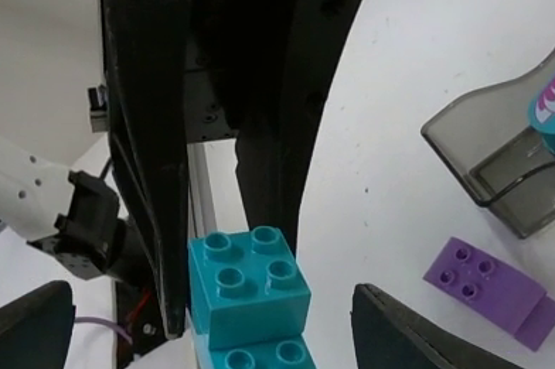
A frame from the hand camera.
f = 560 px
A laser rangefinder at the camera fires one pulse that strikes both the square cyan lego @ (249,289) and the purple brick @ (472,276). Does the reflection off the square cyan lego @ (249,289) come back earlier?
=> yes
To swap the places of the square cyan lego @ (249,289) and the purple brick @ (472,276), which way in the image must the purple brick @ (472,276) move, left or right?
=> left
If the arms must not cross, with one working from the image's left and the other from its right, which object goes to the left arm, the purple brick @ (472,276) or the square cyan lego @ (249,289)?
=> the square cyan lego
